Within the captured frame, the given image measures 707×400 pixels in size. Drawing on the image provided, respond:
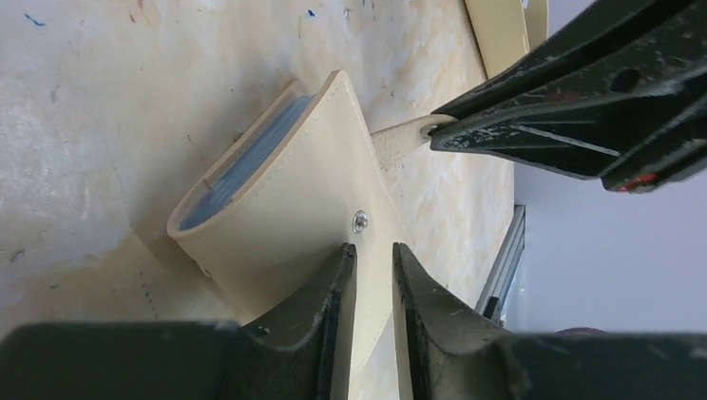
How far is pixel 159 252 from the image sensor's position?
11.3cm

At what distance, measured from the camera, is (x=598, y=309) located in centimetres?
65.8

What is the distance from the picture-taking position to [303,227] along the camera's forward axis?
0.437ft

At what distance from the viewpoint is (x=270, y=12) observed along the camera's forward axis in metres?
0.14

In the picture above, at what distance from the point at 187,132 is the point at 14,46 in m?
0.04

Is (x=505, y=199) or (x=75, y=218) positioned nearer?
(x=75, y=218)

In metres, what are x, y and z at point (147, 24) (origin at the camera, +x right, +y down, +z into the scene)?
(-0.052, -0.044, 0.105)

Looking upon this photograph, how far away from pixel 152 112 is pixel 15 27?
1.23 inches

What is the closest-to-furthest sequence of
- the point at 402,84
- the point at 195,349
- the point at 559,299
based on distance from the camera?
the point at 195,349 < the point at 402,84 < the point at 559,299

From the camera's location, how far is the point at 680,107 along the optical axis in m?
0.14

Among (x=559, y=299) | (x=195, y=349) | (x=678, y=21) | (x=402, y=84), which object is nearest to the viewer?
(x=195, y=349)

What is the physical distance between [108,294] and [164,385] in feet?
0.28

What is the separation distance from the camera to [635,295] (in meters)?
0.61

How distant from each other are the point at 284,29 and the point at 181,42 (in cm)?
4.4

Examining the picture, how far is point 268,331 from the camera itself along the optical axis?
74 millimetres

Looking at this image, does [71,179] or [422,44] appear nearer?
[71,179]

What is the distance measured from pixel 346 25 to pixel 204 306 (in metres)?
0.13

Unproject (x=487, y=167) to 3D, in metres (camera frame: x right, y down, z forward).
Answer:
(0.141, -0.034, 0.424)

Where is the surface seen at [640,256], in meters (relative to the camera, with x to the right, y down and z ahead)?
(0.426, 0.083, 0.587)

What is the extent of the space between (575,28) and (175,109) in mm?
141

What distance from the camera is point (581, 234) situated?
0.62m

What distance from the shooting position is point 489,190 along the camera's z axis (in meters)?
0.44

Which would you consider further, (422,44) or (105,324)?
(422,44)
